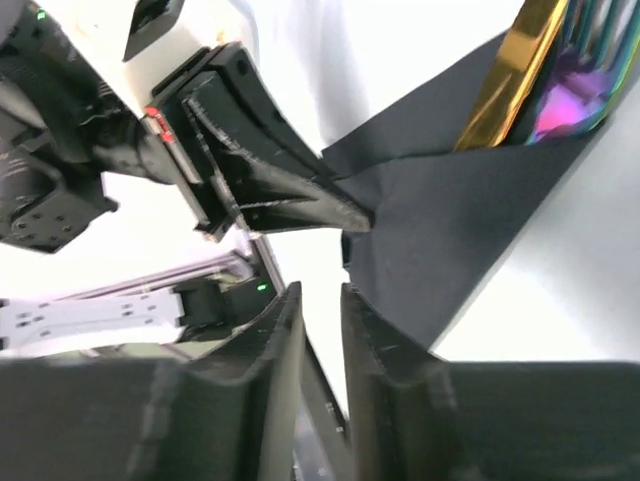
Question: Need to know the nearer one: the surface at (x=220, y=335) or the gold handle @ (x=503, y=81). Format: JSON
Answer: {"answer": "gold handle @ (x=503, y=81)"}

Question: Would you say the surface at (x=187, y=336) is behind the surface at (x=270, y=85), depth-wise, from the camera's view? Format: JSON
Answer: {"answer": true}

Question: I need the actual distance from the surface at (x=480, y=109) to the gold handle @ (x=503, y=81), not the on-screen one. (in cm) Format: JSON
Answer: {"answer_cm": 1.5}

